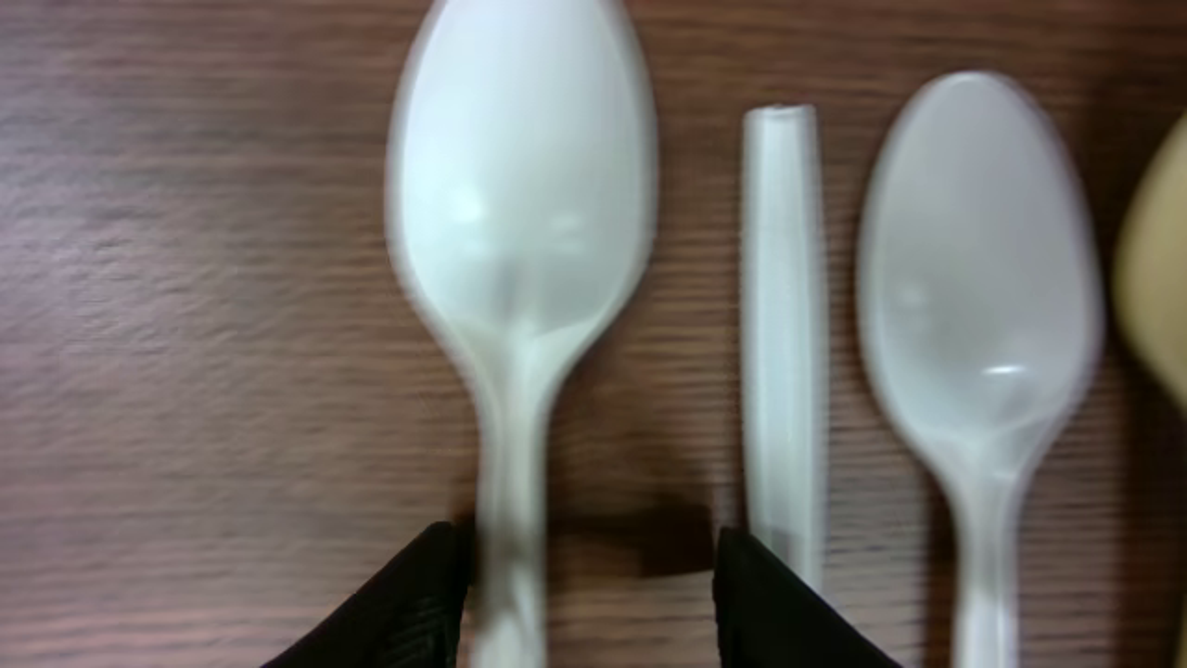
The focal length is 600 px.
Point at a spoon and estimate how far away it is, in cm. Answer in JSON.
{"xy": [978, 281], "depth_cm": 9.7}
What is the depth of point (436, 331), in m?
0.09
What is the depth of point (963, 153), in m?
0.09
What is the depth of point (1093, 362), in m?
0.10
